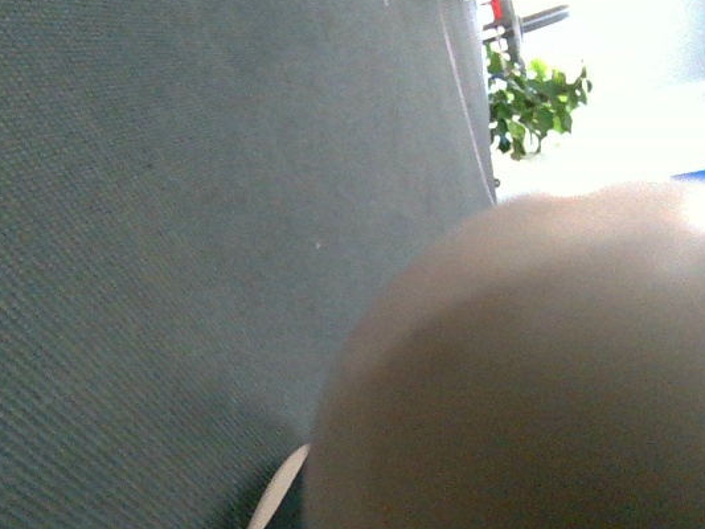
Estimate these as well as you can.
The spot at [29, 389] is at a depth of 10.2 centimeters.
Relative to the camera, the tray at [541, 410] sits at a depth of 5.3 centimeters.
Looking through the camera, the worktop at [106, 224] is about 15.0 centimeters away.
